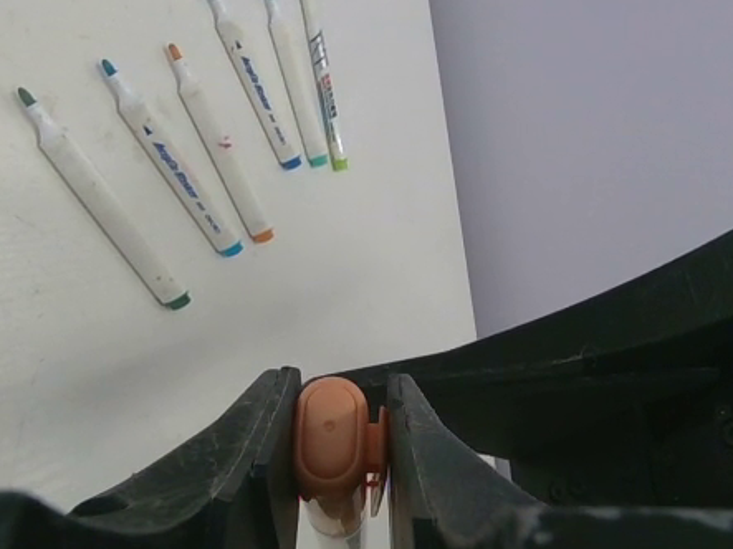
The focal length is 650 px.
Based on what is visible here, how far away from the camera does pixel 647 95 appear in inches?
26.38

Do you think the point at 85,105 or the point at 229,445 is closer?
the point at 229,445

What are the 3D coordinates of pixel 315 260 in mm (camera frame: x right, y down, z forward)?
(-34, -9, 426)

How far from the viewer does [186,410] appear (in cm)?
30.3

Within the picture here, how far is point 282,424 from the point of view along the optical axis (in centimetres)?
11.5

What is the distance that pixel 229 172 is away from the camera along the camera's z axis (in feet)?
1.130

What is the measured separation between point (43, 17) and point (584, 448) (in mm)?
253

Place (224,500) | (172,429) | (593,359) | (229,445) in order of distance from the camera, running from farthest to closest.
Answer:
(172,429) → (593,359) → (229,445) → (224,500)

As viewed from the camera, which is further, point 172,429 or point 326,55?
point 326,55

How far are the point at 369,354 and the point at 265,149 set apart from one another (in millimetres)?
176

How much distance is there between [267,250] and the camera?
378 millimetres

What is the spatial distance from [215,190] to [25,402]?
0.496 ft

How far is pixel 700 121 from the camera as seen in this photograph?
652mm

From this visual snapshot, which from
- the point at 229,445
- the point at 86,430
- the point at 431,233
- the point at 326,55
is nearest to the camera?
the point at 229,445

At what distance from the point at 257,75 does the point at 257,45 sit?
0.086 feet

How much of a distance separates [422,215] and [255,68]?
27.9 cm

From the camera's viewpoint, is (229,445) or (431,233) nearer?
(229,445)

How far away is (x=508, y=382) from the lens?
0.526 feet

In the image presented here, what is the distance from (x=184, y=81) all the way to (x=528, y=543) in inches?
12.71

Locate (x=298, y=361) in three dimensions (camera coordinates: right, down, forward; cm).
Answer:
(-4.2, 5.4, 39.7)

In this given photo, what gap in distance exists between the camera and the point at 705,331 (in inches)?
5.88

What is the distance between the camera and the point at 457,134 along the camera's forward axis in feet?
2.496

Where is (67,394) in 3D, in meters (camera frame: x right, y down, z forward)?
(-0.116, 0.046, 0.246)
